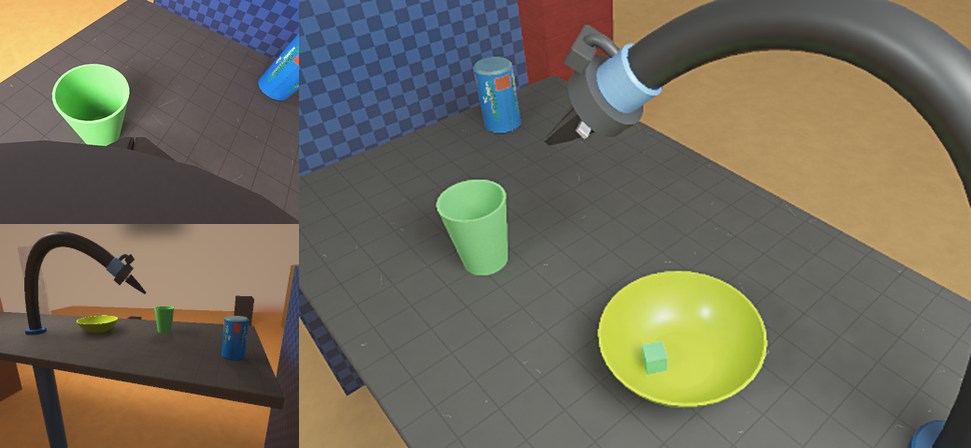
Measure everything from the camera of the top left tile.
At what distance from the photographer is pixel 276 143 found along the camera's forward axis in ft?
1.107

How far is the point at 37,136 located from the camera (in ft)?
0.983

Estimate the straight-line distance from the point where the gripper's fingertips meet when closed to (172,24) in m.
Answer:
0.445

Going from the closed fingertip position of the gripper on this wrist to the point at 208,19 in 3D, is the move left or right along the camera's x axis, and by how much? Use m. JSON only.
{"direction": "right", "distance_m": 0.194}

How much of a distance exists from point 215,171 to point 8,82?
15.18 inches

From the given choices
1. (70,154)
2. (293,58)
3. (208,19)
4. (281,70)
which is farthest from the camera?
(208,19)

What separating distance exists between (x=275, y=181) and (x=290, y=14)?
0.430 m

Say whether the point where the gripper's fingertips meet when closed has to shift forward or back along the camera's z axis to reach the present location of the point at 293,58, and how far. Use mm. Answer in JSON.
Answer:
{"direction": "forward", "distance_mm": 199}

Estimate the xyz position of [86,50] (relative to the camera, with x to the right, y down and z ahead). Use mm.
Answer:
(-133, -130, 410)

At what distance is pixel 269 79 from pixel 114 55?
31.2cm

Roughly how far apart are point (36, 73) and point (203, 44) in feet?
1.199

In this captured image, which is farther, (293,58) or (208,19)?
(208,19)

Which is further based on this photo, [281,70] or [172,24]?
[172,24]

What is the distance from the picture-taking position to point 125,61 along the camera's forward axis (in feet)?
1.328

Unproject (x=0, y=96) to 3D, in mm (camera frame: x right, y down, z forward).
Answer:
(-253, -27, 330)

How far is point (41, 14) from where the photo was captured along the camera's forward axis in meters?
1.547

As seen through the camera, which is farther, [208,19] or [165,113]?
[208,19]

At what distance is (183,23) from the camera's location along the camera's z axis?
49.9 centimetres

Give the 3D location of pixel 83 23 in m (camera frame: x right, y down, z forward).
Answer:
(-0.528, -0.698, 1.536)

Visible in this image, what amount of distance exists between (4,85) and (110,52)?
0.204m

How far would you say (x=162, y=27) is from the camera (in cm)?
48.0

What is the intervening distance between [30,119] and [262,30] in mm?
613

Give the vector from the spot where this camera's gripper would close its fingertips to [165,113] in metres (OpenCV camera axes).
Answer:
(0.038, -0.017, 0.225)

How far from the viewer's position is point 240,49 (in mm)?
465

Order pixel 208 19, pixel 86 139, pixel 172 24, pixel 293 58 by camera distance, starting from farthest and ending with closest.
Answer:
pixel 208 19, pixel 172 24, pixel 293 58, pixel 86 139

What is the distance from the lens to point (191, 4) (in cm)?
60.9

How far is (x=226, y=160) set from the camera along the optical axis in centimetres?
31.1
